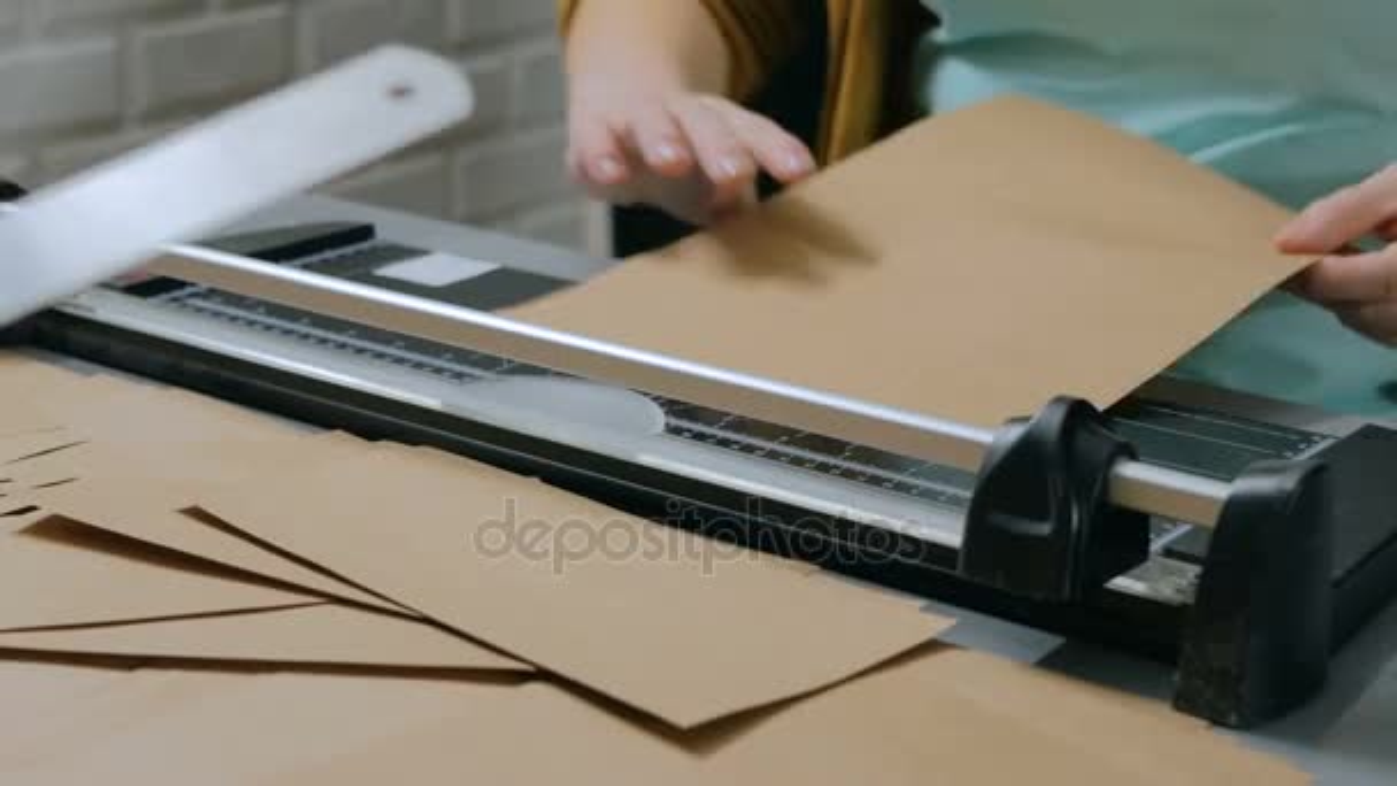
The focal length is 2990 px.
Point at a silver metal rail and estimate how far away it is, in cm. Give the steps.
Location: (665, 375)
Endpoints: (159, 265), (1216, 504)
Size in the image = √((1216 − 159)² + (504 − 265)²) = 1084 px
True size ≈ 36.0 cm
Depth = focal length × true size / size in the image = 2990 × 36.0 / 1084 = 99.3 cm
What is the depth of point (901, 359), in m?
1.039
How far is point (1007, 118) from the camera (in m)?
1.228
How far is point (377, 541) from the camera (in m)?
0.974
